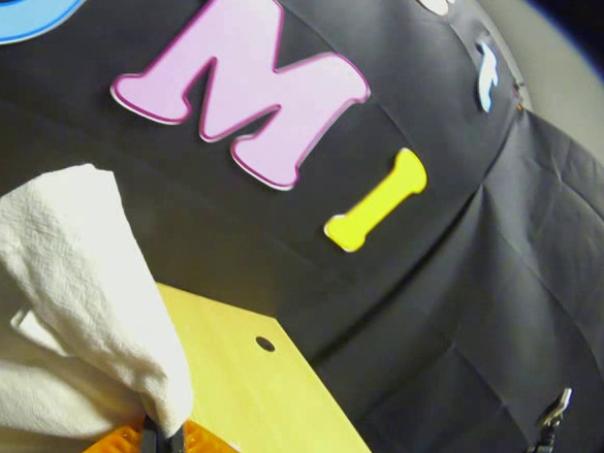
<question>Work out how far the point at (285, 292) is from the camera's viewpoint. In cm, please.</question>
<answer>Roughly 85.4 centimetres from the viewpoint.</answer>
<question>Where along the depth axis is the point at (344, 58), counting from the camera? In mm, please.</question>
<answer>Roughly 558 millimetres.</answer>
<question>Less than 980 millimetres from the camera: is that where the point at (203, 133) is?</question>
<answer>Yes</answer>
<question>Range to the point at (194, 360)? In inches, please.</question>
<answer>20.7 inches or so.</answer>
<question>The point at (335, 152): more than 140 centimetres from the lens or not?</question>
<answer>No</answer>
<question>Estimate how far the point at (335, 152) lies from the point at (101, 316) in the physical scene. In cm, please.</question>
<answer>62.2 centimetres</answer>
